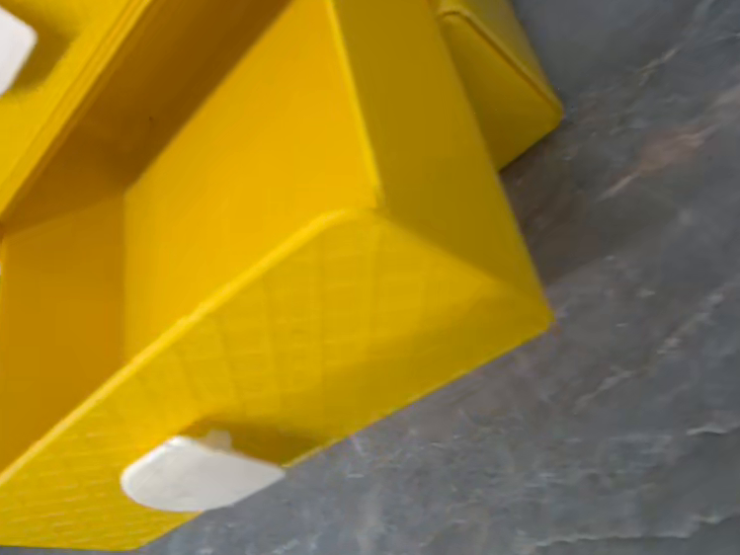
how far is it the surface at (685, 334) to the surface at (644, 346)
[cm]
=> 1.2 cm
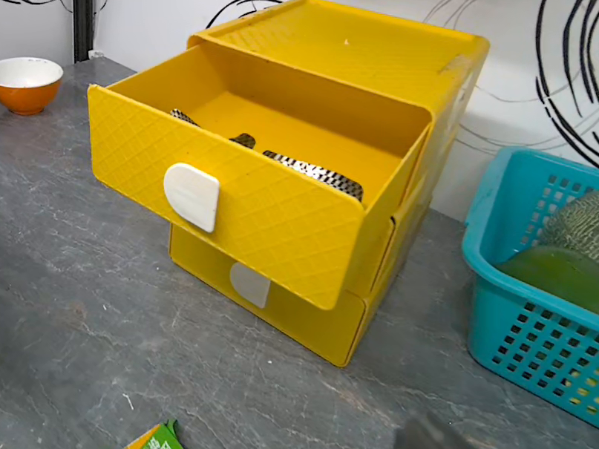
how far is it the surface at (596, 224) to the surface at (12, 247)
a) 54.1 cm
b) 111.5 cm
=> a)
